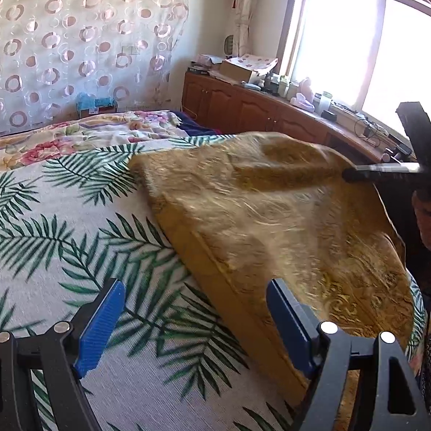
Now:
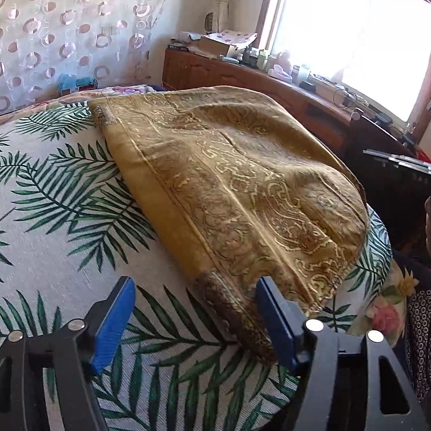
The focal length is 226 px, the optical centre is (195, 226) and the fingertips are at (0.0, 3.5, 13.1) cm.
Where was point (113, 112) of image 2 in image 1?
[159, 180]
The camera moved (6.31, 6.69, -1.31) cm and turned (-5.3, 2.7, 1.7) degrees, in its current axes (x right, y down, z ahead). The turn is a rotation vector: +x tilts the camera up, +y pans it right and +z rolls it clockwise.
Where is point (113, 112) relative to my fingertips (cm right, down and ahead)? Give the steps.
Same point in image 1: (159, 180)
Lens distortion: too large to triangulate
Estimated depth ≈ 24.3 cm
Right of the camera ≈ -10.1 cm
Down from the camera ≈ -14.2 cm
Offset = (right, down, depth) − fingertips = (-10.1, -14.2, 24.3) − (0.0, 3.5, 13.1) = (-10.1, -17.7, 11.2) cm
Between the fingers? no
